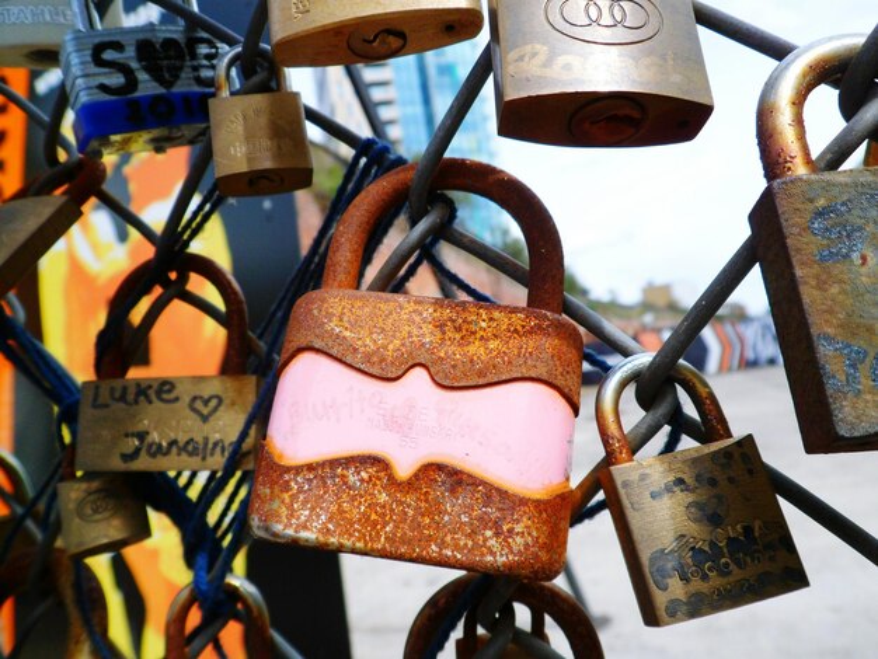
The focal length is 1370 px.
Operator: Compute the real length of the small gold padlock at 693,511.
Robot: Roughly 5.4 centimetres.
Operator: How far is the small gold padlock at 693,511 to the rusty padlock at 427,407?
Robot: Roughly 5.7 centimetres.
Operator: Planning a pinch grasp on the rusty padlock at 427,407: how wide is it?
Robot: Roughly 6.0 centimetres.
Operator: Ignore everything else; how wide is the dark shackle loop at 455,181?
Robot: Roughly 4.6 centimetres.
